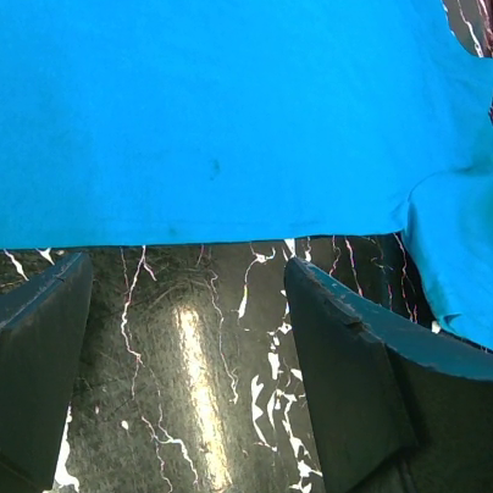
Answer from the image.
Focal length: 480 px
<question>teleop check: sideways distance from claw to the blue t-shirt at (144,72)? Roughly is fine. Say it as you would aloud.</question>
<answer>Three centimetres to the left</answer>
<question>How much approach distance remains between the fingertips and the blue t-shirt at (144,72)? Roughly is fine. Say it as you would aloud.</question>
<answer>Fifteen centimetres</answer>
